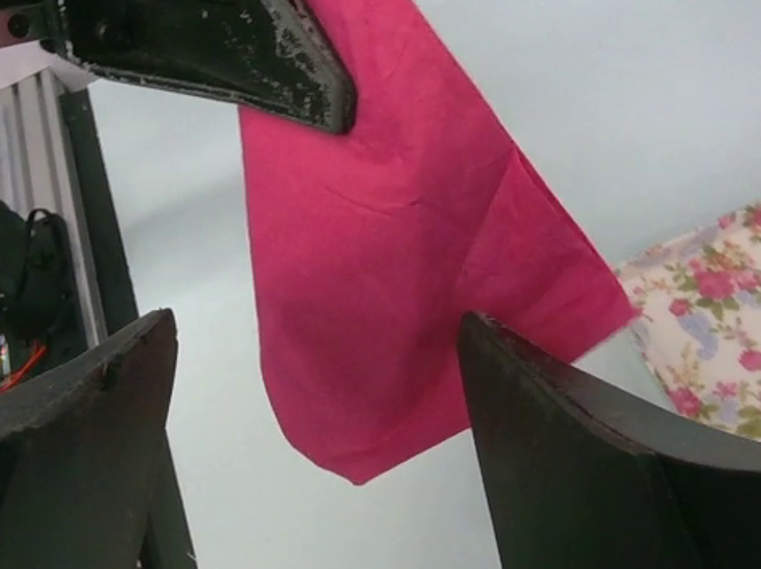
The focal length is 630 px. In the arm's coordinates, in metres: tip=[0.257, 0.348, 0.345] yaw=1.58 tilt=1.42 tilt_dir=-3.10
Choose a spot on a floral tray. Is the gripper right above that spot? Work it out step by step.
Floral tray: at (748, 298)
Where the gripper would land: (325, 340)
Offset right in the picture ≈ 0.236 m
Offset up in the picture ≈ 0.129 m
Picture right, in the arm's axes = (cos(yaw), sin(yaw)) = (cos(1.58), sin(1.58)) = (-0.009, 1.000)
Picture up, in the arm's axes = (-sin(yaw), cos(yaw)) = (-1.000, -0.009)
Move = offset right * picture right + offset up * picture up = 0.236 * (-0.009, 1.000) + 0.129 * (-1.000, -0.009) = (-0.131, 0.235) m
Target = tip + move = (0.257, 0.348) + (-0.131, 0.235) = (0.126, 0.583) m
Length of the move = sqrt((-0.131)^2 + 0.235^2) = 0.269 m
Lined up (within 0.02 m)? 0.269 >= 0.02, so no
